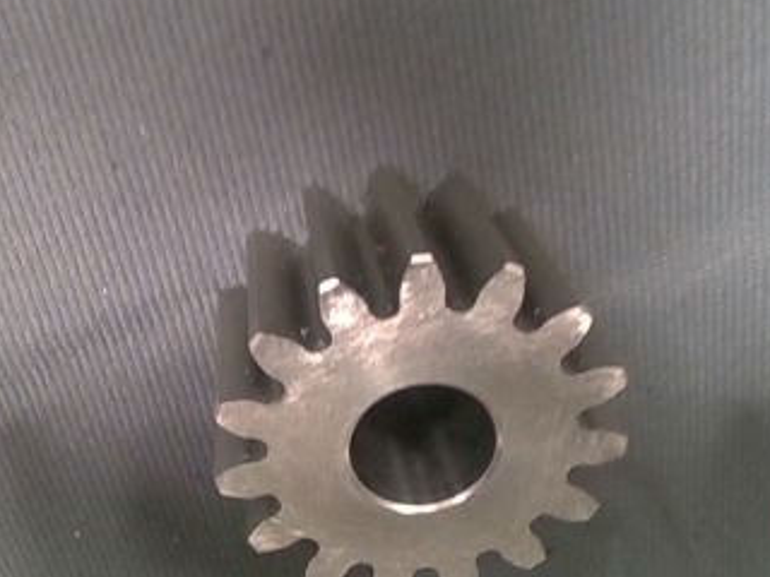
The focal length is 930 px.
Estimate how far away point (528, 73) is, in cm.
10.1
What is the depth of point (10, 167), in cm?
10.0
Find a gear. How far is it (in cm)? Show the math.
Location: (405, 424)
Opposite edges: (220, 387), (624, 387)
Size in pixels = 624 − 220 = 404 px
Actual size ≈ 3.9 cm
Depth = focal length × actual size / size in pixels = 930 × 3.9 / 404 = 9.0 cm
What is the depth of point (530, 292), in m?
0.089
